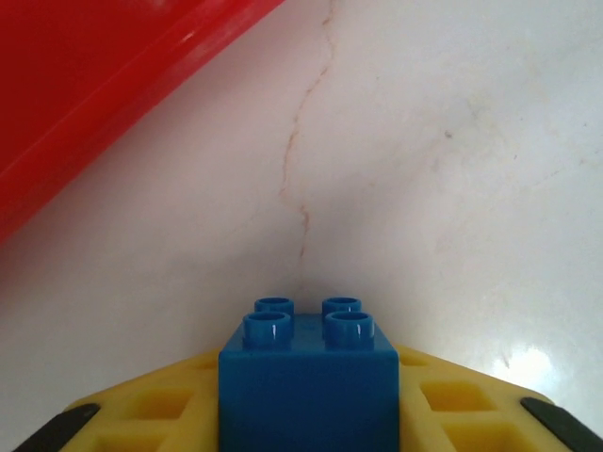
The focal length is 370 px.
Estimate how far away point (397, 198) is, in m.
0.097
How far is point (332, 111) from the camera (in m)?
0.097
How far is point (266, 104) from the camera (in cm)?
9.7
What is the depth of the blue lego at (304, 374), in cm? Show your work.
Physical span ≈ 3.2 cm
Endpoints: (219, 374), (398, 374)
Apparent span = 398 - 219 = 179 px
Distance = focal length * physical span / apparent span = 370 * 3.2 / 179 = 6.6 cm
